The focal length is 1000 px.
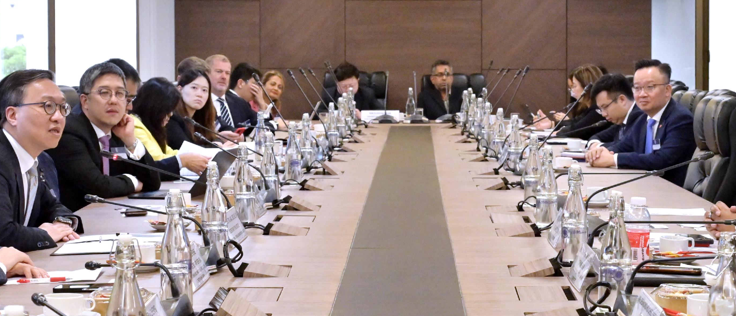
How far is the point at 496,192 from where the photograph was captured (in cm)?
365

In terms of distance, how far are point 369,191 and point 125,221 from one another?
93 cm

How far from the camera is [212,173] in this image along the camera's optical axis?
254 centimetres

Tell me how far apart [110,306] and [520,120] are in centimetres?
488

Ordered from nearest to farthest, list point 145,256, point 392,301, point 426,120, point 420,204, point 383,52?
point 392,301 → point 145,256 → point 420,204 → point 426,120 → point 383,52

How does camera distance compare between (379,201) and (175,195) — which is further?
(379,201)

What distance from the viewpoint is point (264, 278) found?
7.34 feet

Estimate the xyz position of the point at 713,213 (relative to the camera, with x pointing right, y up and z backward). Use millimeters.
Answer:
(1009, -163, -2889)

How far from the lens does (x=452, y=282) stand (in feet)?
7.07

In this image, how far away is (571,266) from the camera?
2.25 metres

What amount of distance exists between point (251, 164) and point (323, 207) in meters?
0.29

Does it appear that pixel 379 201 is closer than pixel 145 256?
No

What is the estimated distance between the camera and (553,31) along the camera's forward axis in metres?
10.1

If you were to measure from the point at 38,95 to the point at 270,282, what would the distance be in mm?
1154

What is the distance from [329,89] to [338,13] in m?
1.01

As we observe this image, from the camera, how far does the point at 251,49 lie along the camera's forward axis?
1018 centimetres

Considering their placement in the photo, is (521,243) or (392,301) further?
(521,243)

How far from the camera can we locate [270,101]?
25.9 ft

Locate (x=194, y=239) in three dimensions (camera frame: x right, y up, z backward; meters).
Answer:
(-0.45, -0.21, -2.61)

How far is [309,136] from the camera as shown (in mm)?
4411

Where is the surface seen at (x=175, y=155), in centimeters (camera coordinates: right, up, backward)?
(-91, 1, -471)

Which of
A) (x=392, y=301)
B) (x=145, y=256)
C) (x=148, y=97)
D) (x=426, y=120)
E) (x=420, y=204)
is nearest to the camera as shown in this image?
(x=392, y=301)

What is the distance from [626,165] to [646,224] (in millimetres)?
1891
